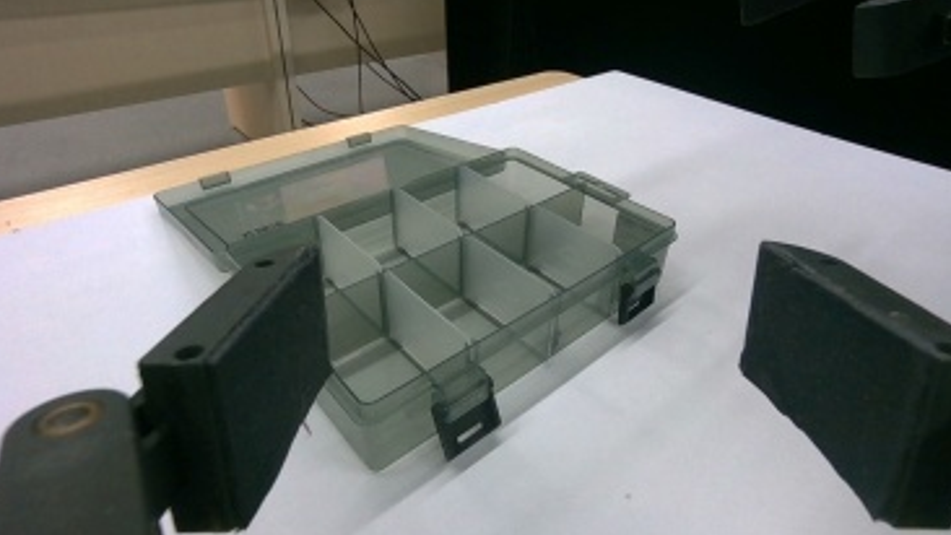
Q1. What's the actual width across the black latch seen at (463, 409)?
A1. 2.5 cm.

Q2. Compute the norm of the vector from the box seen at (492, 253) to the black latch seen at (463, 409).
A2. 8.5 cm.

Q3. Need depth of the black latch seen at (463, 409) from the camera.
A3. 21.4 cm.

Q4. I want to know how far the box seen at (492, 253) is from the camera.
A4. 27.6 cm.

